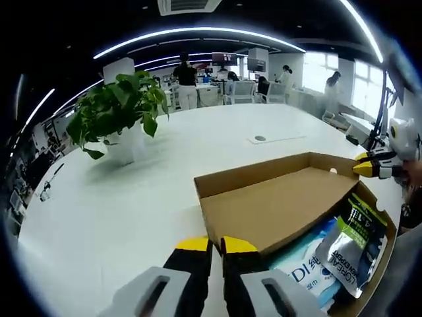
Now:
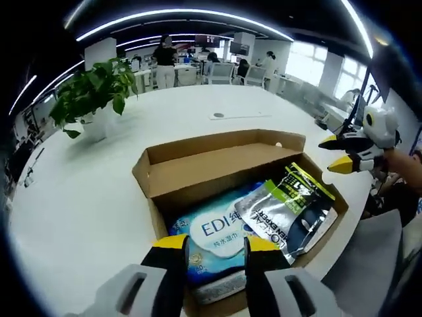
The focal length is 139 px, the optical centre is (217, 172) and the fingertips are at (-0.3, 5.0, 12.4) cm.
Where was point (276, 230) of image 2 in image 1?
[349, 268]
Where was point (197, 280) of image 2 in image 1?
out of view
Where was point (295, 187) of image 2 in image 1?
[358, 220]
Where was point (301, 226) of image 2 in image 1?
[366, 258]
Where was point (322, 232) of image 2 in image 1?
[378, 259]
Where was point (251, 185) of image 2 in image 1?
[322, 223]
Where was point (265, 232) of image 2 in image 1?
[341, 273]
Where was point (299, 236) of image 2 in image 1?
[365, 269]
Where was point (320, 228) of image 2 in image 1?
[378, 256]
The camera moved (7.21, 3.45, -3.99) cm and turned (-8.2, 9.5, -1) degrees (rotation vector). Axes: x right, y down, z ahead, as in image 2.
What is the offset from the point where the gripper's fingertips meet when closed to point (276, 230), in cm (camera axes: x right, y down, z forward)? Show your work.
Match in image 1: (349, 268)
Lens distortion: too large to triangulate
Depth by eye ≈ 16.4 cm
Right of the camera ≈ 7.9 cm
Down from the camera ≈ 7.8 cm
From the fingertips = (right, down, depth) − fingertips = (7.9, 7.8, 16.4) − (-0.3, 5.0, 12.4) = (8.2, 2.8, 4.0) cm
If I closed now, would that point be between the fingertips? no
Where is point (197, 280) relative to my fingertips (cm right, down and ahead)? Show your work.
Match in image 1: out of view, so can't triangulate
Depth by eye ≈ 13.6 cm
Right of the camera ≈ -2.5 cm
Down from the camera ≈ 13.7 cm
From the fingertips = (right, down, depth) − fingertips = (-2.5, 13.7, 13.6) − (-0.3, 5.0, 12.4) = (-2.2, 8.7, 1.2) cm
If I closed now, would that point be between the fingertips? no
